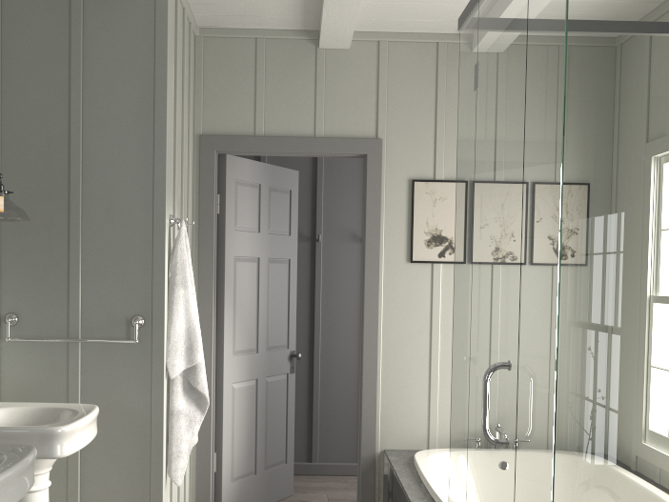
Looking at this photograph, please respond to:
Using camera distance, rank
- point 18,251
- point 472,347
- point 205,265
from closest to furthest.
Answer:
point 472,347 < point 18,251 < point 205,265

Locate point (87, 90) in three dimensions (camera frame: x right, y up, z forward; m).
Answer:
(-1.06, 0.69, 3.65)

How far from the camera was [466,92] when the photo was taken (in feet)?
9.55

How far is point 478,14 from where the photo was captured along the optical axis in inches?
108

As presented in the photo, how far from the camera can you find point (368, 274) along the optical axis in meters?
4.68

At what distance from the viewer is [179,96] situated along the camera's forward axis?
4.11 metres

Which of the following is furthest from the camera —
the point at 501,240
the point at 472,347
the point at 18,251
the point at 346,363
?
the point at 346,363

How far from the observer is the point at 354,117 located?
4727 millimetres

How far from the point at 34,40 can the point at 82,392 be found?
60.1 inches

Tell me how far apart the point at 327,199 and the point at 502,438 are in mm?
3885

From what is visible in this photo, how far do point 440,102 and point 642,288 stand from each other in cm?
303

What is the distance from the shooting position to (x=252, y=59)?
471 cm

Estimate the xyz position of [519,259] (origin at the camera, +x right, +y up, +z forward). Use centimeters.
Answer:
(47, -2, 216)

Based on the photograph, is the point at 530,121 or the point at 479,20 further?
the point at 479,20

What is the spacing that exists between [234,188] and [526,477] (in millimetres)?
3092

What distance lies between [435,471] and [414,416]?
18.7 inches

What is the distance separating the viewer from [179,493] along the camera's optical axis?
413 centimetres

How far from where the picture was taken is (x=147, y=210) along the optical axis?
11.9 ft

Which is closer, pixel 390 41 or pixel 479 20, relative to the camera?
pixel 479 20

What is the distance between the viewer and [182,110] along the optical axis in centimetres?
419

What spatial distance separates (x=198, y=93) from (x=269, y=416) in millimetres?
1963

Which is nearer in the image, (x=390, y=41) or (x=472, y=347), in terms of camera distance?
(x=472, y=347)

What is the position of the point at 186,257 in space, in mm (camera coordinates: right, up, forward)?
(-665, -31, 3772)
